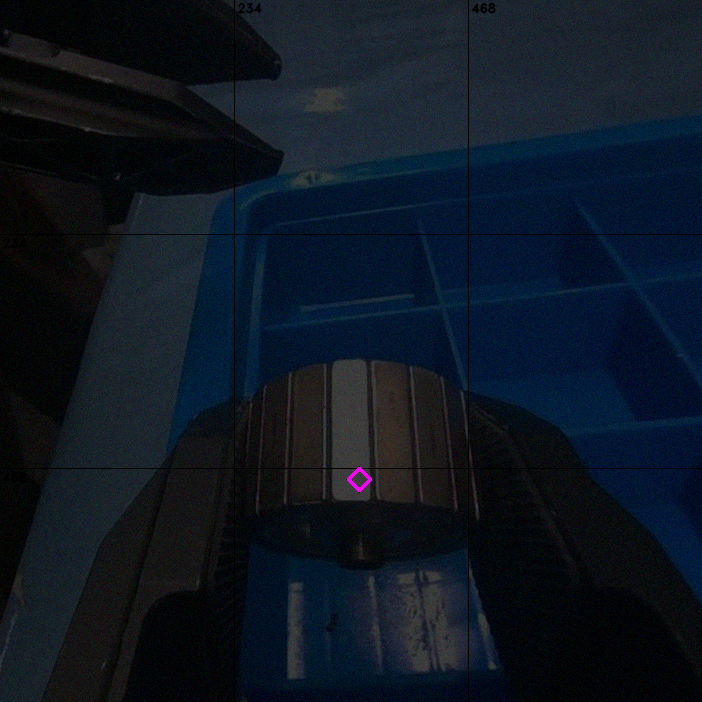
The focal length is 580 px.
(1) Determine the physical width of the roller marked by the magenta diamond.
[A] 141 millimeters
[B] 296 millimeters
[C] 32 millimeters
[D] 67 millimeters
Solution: [C]
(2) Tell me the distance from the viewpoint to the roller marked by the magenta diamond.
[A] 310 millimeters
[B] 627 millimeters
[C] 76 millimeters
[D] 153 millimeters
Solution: [C]
